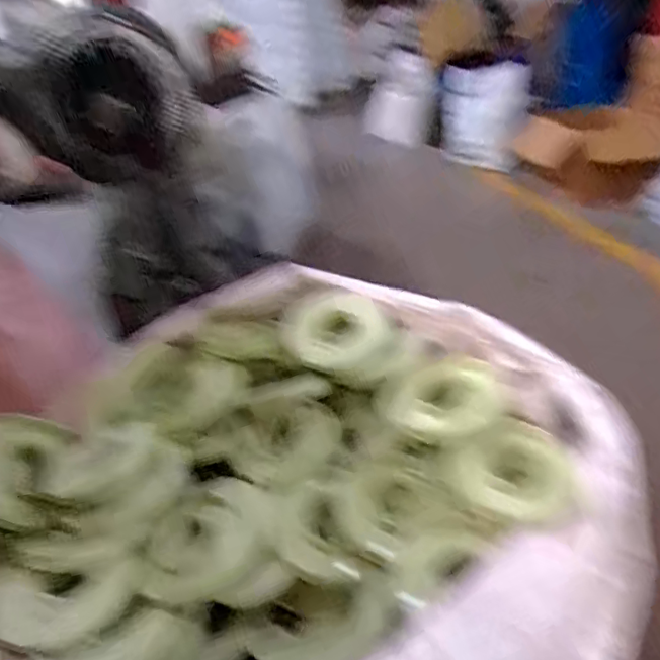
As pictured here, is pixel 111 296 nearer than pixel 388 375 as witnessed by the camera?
No

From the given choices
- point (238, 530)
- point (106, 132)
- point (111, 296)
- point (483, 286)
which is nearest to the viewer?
point (238, 530)

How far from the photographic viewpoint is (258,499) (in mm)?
661

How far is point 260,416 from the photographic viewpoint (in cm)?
73.2

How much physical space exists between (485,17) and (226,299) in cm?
222.4

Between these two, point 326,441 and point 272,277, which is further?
point 272,277

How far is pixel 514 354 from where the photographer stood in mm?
678

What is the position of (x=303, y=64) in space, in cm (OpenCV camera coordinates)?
(-9.7, -96.5, 207.4)

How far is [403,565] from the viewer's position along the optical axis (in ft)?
1.855

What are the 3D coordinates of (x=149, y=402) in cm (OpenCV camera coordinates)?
(-23.3, 9.3, 73.6)

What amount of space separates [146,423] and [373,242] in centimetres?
147.9

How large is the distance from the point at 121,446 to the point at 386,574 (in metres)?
0.348

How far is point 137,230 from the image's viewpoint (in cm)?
164.8

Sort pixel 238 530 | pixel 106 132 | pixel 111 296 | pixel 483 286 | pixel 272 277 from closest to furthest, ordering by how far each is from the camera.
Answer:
pixel 238 530 → pixel 272 277 → pixel 106 132 → pixel 111 296 → pixel 483 286

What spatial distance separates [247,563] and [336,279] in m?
0.377

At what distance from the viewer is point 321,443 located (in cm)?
69.1

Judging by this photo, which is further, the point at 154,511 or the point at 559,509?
the point at 154,511

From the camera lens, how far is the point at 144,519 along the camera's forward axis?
2.075 feet

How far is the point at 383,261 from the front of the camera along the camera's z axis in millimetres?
2084

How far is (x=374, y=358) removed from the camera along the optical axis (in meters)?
0.735

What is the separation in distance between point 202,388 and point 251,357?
0.248 ft

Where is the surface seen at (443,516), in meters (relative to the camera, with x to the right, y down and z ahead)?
(0.115, 0.189, 0.578)

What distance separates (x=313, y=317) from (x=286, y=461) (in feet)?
0.638
